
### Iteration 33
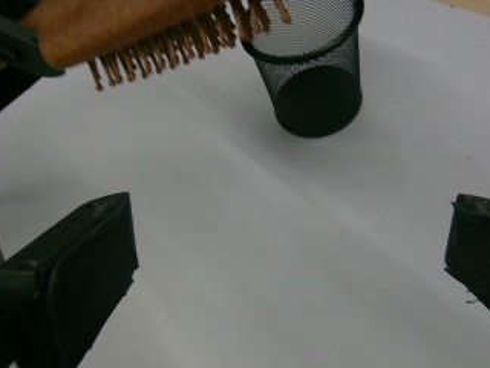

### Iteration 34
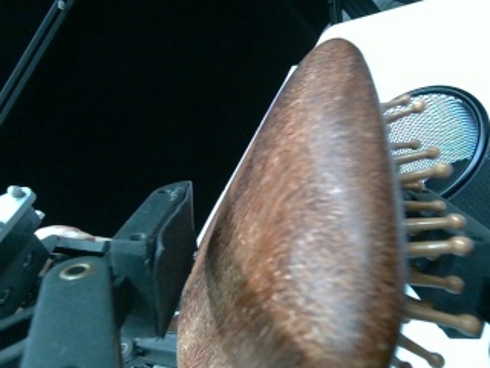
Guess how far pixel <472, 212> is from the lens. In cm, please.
19 cm
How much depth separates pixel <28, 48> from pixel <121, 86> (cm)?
17 cm
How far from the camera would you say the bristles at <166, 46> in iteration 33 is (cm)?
13 cm
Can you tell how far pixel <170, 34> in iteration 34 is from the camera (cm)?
113 cm
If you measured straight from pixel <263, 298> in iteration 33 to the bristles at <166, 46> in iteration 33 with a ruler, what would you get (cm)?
19 cm
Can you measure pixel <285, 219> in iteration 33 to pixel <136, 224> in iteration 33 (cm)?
15 cm
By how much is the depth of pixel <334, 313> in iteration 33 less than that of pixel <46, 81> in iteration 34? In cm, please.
75 cm
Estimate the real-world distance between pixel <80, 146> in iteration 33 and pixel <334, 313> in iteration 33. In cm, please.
34 cm
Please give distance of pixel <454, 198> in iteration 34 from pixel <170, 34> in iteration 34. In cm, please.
114 cm
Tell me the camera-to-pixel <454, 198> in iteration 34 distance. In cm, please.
17 cm
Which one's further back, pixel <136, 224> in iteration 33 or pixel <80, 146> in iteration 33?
pixel <80, 146> in iteration 33
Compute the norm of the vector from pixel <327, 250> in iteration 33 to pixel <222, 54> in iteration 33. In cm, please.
26 cm
